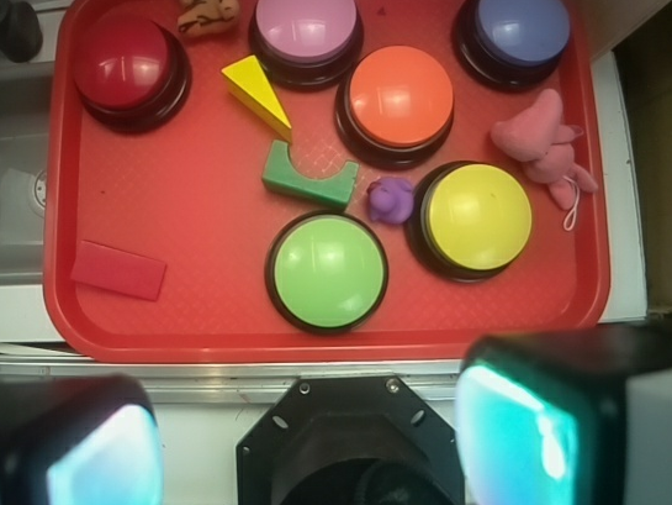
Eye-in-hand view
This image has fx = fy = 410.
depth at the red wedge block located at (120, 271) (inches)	11
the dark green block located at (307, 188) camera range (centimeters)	27
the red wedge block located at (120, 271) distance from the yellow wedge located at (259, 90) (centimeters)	16
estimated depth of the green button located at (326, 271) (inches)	10
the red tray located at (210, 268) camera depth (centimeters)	29
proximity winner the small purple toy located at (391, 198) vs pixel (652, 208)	small purple toy located at (391, 198)
